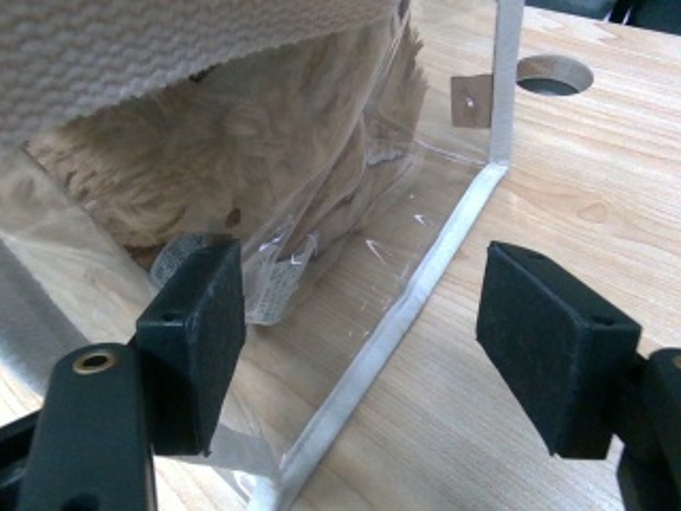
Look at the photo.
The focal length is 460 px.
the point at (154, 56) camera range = 66 mm
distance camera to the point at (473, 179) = 246 mm
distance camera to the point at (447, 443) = 165 mm
